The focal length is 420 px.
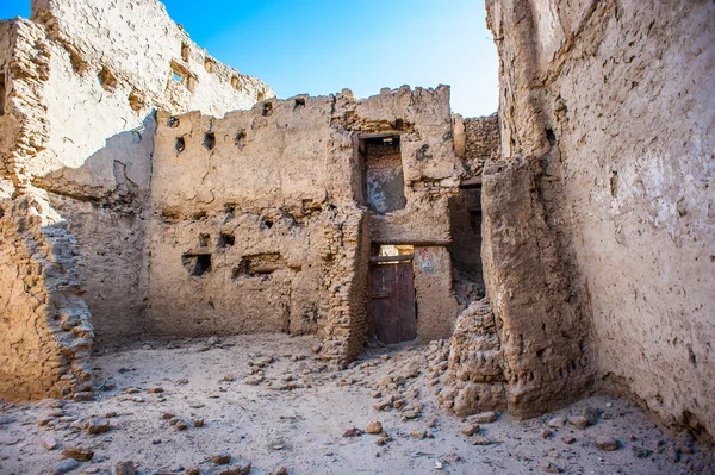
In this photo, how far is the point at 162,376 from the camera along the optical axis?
6.18 metres

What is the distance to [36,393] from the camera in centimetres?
493

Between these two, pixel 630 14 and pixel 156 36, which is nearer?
pixel 630 14

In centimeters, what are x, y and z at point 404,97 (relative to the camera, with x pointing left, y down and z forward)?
(-99, -297, 877)

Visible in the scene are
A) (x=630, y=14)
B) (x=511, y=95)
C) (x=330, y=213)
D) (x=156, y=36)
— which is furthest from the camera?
(x=156, y=36)

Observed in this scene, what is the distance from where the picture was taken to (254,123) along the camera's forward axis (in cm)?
951

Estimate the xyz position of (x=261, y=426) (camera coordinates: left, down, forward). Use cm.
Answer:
(100, 197, 433)

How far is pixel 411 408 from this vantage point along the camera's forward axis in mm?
4430

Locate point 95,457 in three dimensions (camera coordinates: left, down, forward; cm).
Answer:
(217, 183, 345)

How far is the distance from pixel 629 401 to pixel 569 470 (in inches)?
36.5

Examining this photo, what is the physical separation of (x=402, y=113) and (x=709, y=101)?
684cm

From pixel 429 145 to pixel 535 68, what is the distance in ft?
12.8

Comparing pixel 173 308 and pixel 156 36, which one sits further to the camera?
pixel 156 36

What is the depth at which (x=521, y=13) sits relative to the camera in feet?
15.5

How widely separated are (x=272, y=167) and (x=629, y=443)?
7875 millimetres

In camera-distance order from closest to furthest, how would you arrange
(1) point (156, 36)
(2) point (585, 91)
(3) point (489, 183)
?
(2) point (585, 91) → (3) point (489, 183) → (1) point (156, 36)

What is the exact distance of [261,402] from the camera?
5.08 meters

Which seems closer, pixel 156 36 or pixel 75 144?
pixel 75 144

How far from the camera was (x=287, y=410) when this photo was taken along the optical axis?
489cm

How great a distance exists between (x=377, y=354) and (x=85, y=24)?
29.7ft

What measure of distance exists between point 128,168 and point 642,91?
974 centimetres

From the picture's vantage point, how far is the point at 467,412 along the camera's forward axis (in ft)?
13.2

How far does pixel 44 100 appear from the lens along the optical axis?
7.70 metres
